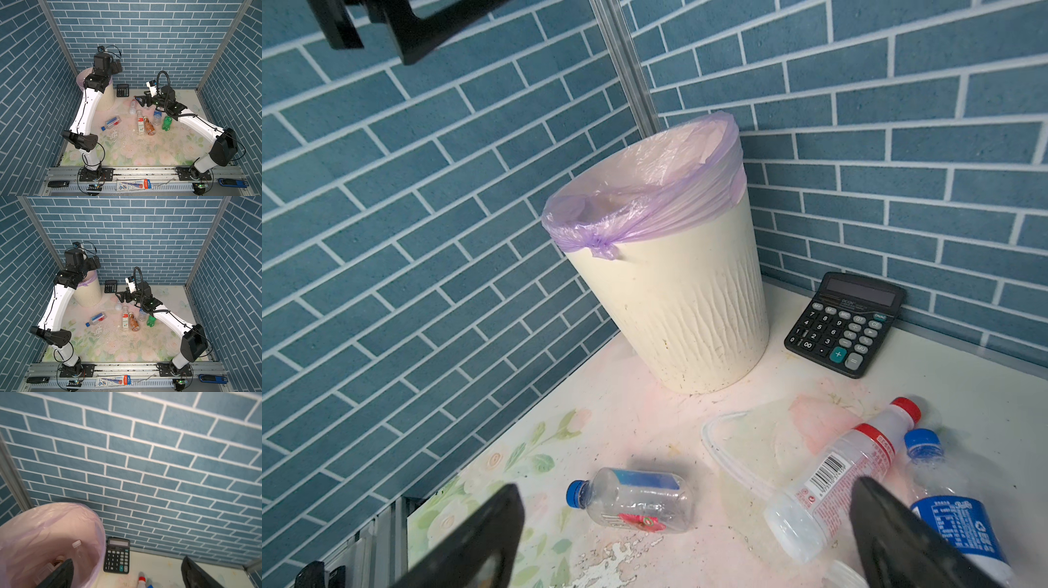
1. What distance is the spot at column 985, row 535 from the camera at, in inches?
9.1 inches.
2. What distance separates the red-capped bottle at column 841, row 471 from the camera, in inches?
12.1 inches.
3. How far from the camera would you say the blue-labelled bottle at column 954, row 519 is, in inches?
9.6 inches.
